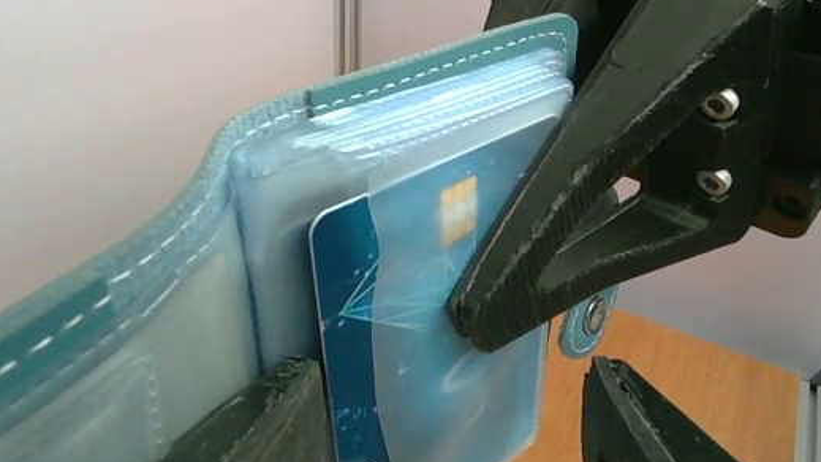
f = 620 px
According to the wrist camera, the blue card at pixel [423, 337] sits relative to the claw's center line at 5 mm up.
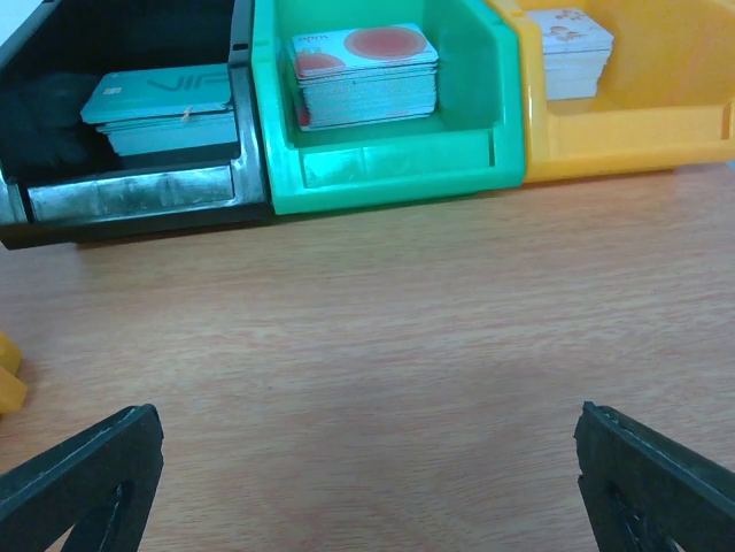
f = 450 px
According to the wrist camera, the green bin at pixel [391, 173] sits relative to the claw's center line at 21 mm up.
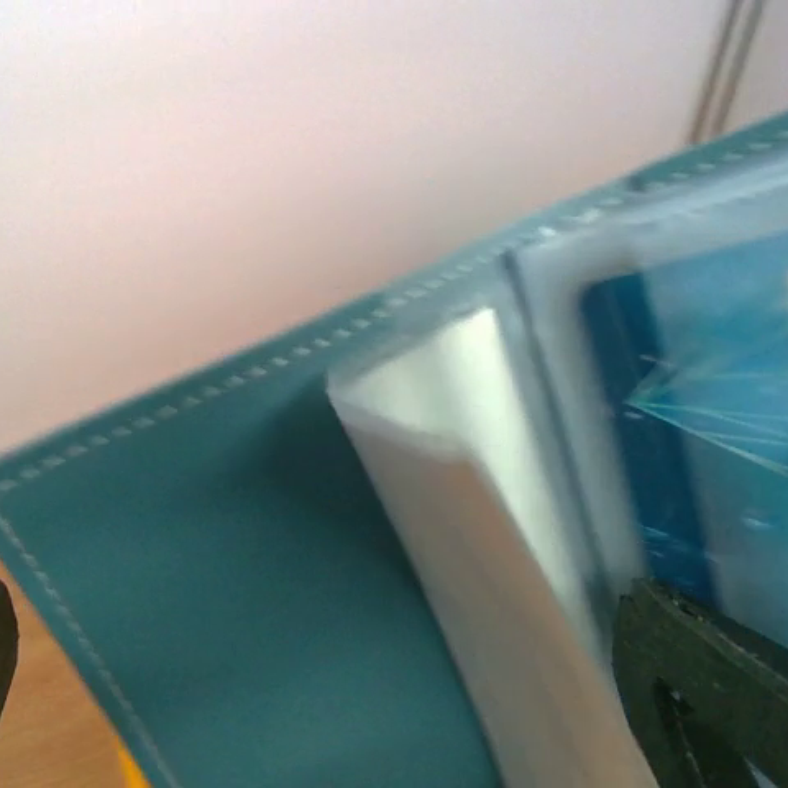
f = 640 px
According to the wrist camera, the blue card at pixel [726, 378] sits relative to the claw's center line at 39 mm up.
